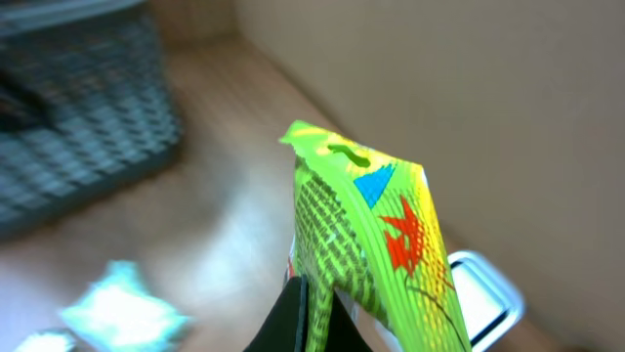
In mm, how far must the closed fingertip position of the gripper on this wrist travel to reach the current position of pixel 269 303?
339

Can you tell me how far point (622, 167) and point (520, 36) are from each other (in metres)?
0.14

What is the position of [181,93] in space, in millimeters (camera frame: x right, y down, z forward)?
(-265, -168, 651)

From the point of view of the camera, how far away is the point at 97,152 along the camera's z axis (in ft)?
1.48

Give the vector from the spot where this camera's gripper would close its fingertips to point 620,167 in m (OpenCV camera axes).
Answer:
(0.252, -0.041, 0.160)

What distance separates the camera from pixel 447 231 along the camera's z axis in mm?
464

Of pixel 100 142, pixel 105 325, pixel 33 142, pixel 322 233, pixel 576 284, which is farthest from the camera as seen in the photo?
pixel 100 142

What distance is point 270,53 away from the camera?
72.3cm

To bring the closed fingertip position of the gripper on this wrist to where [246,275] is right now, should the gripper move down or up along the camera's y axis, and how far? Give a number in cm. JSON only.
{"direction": "down", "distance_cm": 10.0}

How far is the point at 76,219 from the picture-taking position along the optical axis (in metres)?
0.47

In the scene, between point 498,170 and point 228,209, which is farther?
point 228,209

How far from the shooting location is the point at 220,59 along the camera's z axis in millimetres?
731

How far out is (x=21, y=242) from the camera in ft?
1.45

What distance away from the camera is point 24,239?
44.3 centimetres

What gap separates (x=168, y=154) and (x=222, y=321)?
297mm

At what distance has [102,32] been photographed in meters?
0.34

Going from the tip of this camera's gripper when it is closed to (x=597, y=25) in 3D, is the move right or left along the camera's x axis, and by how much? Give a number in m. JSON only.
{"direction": "right", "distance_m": 0.211}

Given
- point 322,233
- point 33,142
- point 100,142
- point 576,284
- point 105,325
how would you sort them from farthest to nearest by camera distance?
point 100,142
point 33,142
point 105,325
point 576,284
point 322,233

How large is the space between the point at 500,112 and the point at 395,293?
320mm

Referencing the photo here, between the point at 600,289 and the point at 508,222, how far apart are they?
0.10 m

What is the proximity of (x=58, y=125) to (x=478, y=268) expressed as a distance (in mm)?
524

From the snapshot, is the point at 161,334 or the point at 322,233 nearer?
the point at 322,233

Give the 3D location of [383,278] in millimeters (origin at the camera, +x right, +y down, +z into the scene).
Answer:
(17, 24, 72)

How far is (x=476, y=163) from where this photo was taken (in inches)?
14.81

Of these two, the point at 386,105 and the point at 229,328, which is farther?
the point at 386,105

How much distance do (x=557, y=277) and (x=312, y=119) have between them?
17.27 inches

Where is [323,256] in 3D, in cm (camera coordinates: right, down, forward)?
(0.4, 2.1, 8.2)
